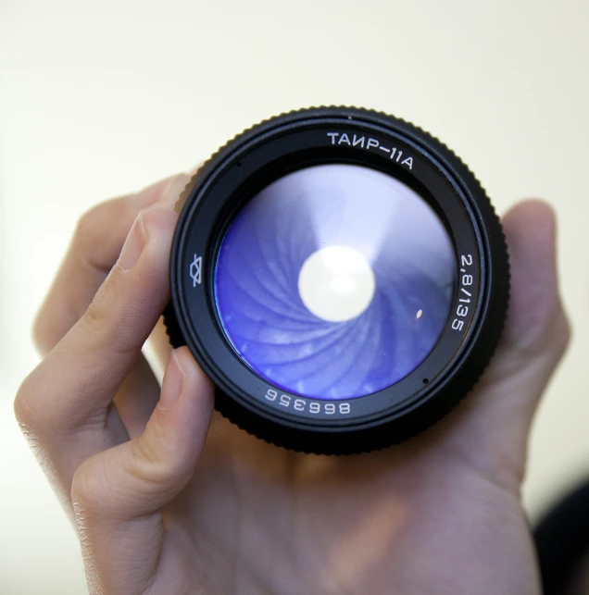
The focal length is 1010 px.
| the camera lens @ [337, 280] breadth | 6.8 centimeters |
| grip width for the black lens barrel | 6.7 centimeters |
| gripper opening for the lens front element | 4.9 centimeters |
| the black lens barrel depth from viewpoint | 20.0 centimeters |
| the lens front element camera range | 20.7 centimeters |
